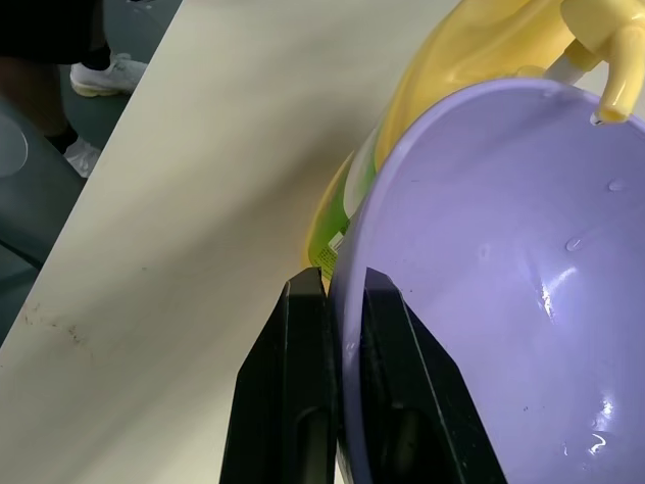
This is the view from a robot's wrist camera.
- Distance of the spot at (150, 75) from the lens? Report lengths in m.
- 0.311 m
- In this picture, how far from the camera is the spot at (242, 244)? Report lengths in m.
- 0.282 m
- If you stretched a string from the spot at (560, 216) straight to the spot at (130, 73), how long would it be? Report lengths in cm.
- 115.8 cm
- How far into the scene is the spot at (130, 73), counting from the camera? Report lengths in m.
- 1.037 m
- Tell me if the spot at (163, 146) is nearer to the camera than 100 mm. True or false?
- False
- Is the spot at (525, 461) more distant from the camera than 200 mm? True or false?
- False
